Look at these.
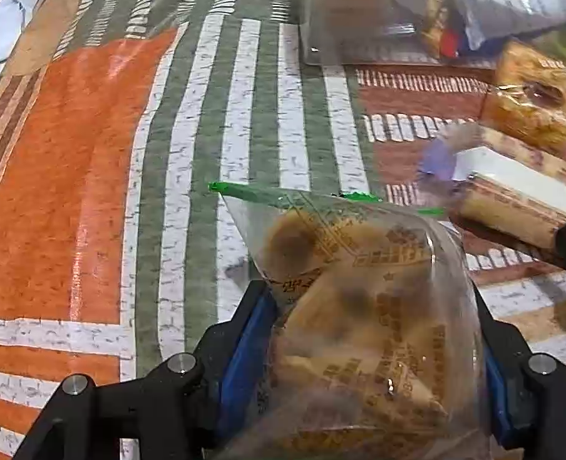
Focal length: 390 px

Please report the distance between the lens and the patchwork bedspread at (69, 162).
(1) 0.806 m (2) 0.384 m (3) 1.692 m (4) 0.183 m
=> 4
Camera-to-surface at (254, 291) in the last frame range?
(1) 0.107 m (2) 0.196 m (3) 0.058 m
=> 1
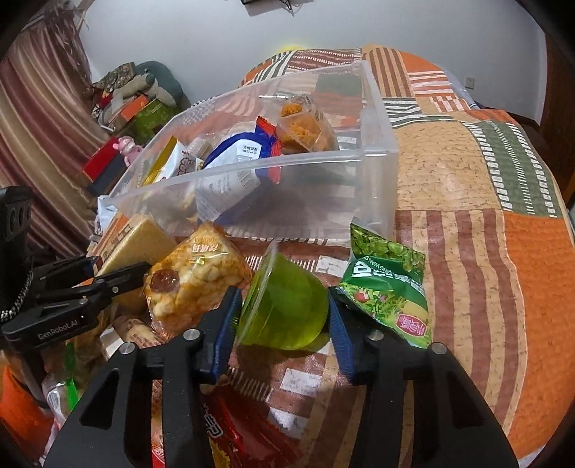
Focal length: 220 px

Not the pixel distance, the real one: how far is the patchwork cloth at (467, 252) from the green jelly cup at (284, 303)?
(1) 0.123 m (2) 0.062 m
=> 1
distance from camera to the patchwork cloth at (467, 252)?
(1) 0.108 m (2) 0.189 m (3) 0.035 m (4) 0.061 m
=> 1
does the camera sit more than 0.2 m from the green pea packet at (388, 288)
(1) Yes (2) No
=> 2
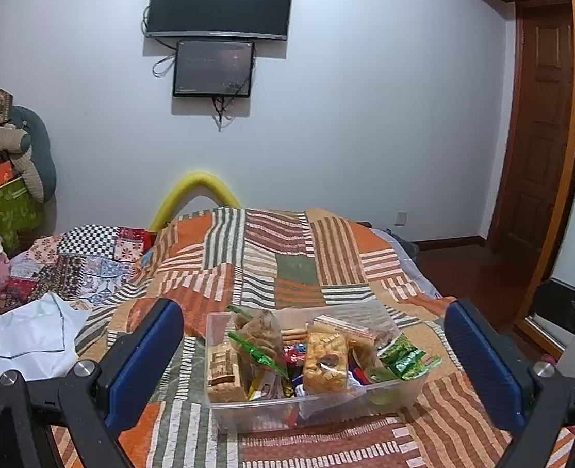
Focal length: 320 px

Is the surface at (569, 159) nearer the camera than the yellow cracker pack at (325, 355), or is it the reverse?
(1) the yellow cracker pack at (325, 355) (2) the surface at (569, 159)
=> 1
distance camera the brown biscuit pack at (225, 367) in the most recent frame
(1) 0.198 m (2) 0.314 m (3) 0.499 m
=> 2
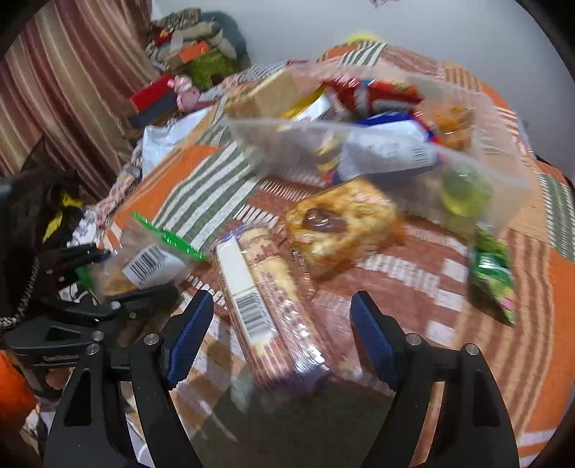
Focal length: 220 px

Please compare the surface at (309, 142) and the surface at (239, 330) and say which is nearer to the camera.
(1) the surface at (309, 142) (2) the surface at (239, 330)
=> 2
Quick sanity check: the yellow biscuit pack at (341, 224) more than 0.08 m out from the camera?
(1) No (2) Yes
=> 2
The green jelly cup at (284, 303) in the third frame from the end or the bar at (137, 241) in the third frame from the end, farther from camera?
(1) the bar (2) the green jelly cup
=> 1
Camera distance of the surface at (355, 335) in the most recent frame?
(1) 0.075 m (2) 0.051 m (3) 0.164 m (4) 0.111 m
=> 4
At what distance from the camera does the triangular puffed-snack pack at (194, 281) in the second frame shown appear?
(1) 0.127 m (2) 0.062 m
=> 1
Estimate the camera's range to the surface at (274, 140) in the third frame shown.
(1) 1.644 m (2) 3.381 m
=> 1
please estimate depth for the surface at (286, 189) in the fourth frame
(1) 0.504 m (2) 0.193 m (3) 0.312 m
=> 2
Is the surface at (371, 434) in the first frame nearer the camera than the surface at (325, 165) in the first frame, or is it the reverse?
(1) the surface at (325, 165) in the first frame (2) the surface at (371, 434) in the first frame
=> 2
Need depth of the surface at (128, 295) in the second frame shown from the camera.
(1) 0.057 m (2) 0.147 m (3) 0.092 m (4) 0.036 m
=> 2
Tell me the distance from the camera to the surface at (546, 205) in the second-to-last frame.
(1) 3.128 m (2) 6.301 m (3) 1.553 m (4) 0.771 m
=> 3
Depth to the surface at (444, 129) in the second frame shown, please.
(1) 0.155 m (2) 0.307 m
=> 1
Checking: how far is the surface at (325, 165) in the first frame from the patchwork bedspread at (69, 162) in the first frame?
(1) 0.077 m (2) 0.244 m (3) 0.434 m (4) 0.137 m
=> 4
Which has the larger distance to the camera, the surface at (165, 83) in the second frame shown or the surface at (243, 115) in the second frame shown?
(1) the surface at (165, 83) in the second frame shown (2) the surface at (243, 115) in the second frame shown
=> 1
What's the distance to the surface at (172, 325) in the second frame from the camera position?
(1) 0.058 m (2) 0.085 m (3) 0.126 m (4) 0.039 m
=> 3
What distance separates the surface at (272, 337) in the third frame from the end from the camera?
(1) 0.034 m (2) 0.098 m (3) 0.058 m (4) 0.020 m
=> 2
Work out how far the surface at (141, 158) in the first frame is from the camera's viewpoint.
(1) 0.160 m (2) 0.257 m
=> 1
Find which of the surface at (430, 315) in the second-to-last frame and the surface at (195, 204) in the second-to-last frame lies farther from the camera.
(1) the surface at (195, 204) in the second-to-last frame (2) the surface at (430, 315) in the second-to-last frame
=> 1
